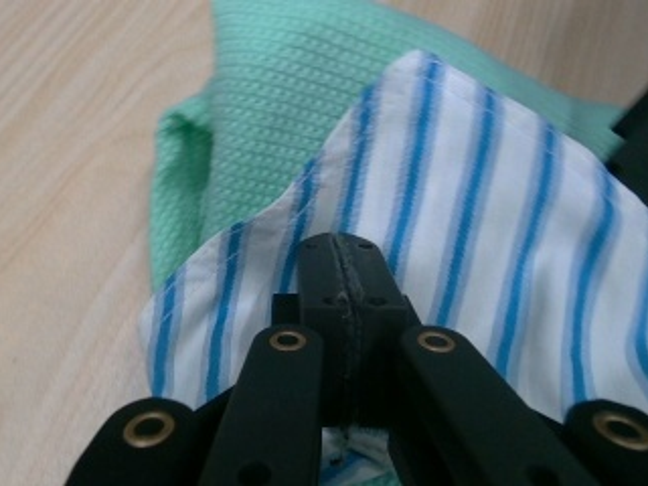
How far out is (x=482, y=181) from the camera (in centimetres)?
8.6

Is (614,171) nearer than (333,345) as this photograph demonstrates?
No

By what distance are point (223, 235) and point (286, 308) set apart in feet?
0.065

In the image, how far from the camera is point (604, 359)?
8.2 cm

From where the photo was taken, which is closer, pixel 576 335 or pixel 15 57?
pixel 576 335

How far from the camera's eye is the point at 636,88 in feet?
0.480

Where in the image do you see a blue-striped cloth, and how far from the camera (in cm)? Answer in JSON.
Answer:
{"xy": [497, 231], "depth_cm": 8.7}

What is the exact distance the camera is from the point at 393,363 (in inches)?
2.93

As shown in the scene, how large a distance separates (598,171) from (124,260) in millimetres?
118

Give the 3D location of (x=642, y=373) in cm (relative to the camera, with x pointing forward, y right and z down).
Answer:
(8.0, 5.5, 2.3)

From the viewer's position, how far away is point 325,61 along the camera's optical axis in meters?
0.103

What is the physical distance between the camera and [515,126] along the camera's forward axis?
0.097m

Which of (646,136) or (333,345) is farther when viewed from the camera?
(646,136)

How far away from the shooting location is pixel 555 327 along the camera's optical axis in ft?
0.280

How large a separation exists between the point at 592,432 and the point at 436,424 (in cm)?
1.9

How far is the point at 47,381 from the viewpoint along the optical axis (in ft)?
0.348

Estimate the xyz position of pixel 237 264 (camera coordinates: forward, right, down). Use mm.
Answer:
(90, -18, 4)
